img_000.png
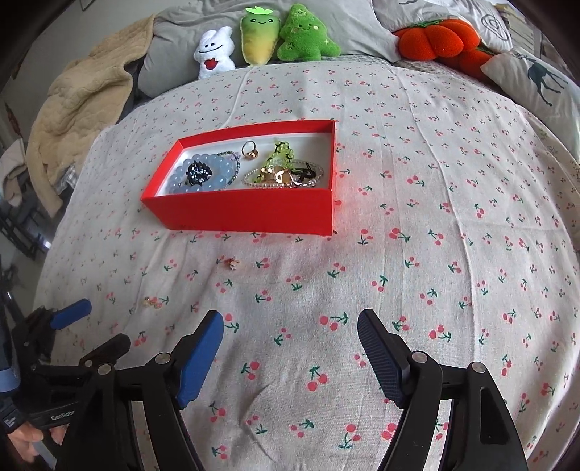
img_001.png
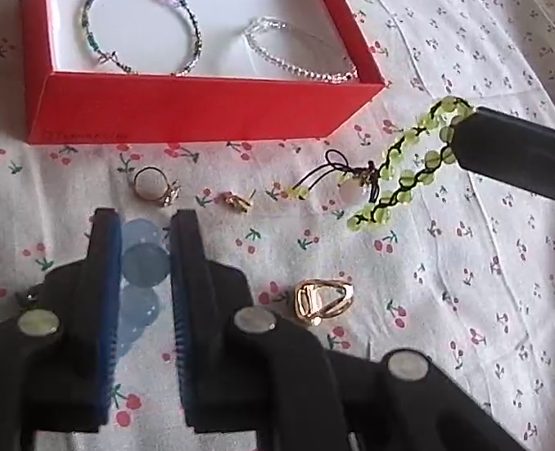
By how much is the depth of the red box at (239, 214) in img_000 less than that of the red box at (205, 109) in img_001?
4.3 cm
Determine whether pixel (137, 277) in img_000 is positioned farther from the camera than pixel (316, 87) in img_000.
no
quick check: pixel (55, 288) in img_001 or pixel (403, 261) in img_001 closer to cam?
pixel (55, 288) in img_001
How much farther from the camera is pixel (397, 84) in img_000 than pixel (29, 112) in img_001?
7.9 cm
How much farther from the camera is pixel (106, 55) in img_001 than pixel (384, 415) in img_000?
9.1 cm
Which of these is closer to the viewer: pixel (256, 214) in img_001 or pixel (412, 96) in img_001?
pixel (256, 214) in img_001
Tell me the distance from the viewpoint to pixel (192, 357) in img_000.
7.3 cm
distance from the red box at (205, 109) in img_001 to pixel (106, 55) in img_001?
5.1 cm
